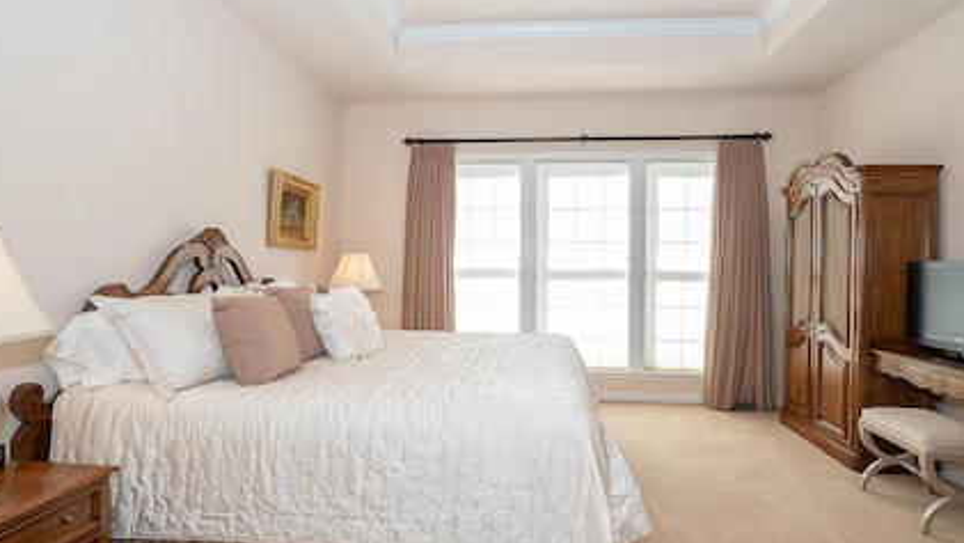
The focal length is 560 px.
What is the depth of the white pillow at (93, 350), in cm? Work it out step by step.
Opposite edges: (82, 311), (125, 382)
Actual span ≈ 30.1 cm
Span in pixels = √((125 − 82)² + (382 − 311)²) = 83 px
Distance = focal length × actual span ÷ span in pixels = 560 × 30.1 ÷ 83 = 203.1 cm
